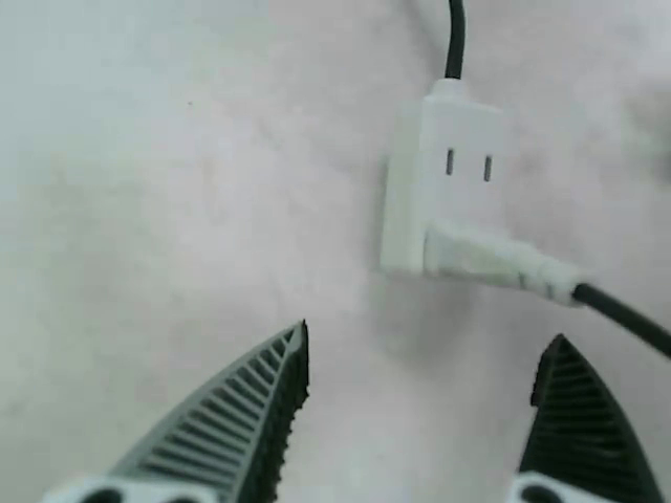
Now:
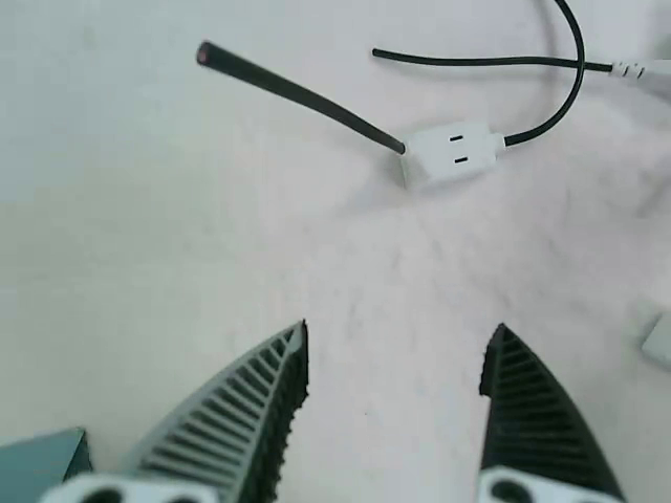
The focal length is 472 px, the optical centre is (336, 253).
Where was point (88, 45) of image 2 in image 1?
out of view
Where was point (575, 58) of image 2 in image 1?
out of view
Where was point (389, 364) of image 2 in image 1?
hidden
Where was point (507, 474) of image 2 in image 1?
on the gripper
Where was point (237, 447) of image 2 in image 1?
on the gripper
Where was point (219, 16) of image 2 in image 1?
out of view
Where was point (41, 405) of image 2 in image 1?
out of view
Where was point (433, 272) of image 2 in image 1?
[285, 179]
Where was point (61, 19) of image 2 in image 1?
out of view
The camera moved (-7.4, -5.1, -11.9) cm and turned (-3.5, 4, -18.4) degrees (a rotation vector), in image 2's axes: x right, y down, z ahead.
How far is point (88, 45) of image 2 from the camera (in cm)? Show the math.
Same point in image 1: out of view, so can't triangulate
Depth by eye ≈ 29.7 cm
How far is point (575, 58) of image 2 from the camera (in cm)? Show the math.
Same point in image 1: out of view, so can't triangulate
Depth by eye ≈ 26.4 cm
